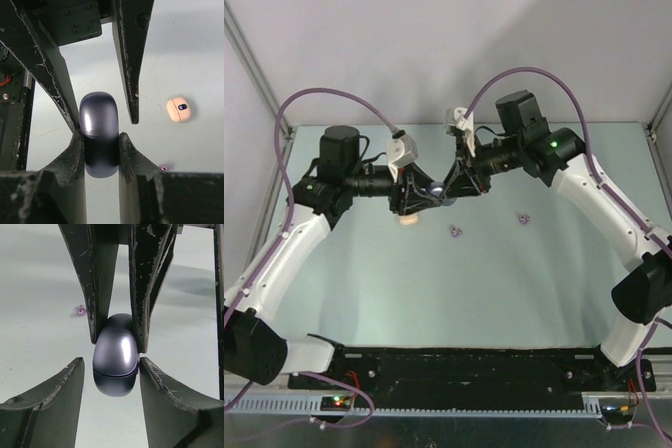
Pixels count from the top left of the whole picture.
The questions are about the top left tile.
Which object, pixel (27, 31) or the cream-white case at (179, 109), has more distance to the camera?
The cream-white case at (179, 109)

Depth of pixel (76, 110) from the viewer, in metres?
0.154m

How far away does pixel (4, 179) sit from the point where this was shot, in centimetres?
3.3cm

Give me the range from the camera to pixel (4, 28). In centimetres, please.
9.8cm

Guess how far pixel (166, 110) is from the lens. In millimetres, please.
457mm

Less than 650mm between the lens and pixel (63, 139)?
Yes

